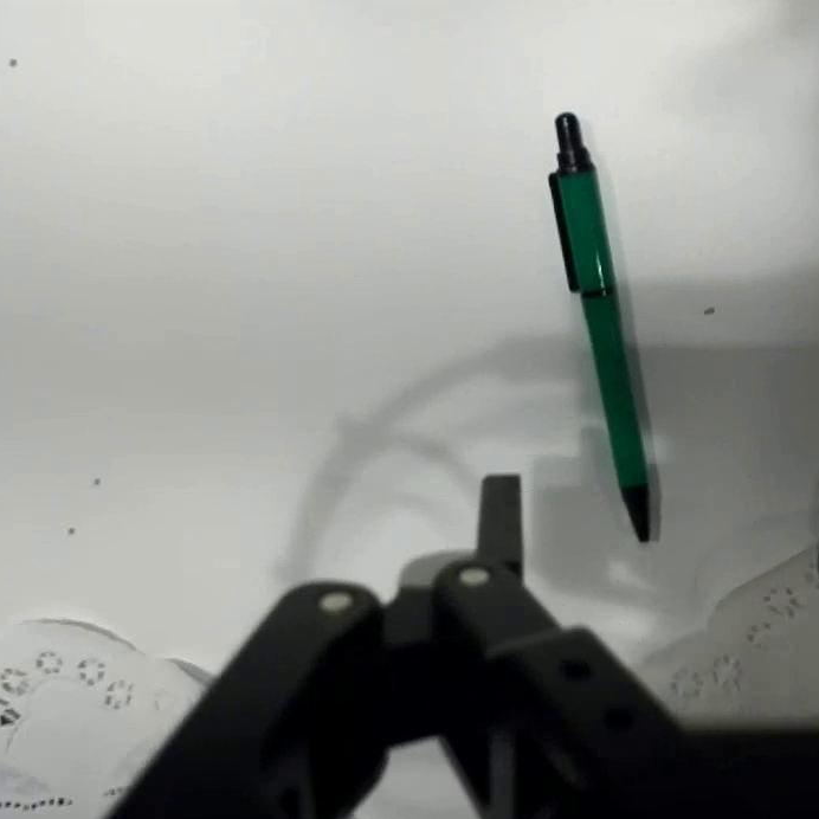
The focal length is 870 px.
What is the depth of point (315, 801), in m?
0.101
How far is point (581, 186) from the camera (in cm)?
26.0
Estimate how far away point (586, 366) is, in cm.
28.1
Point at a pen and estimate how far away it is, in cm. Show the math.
Location: (607, 356)
Edges: (561, 115), (640, 541)
Size in pixels = √((640 - 561)² + (541 - 115)²) = 433 px
Actual size ≈ 13.8 cm
Distance = focal length · actual size / size in pixels = 870 · 13.8 / 433 = 27.7 cm
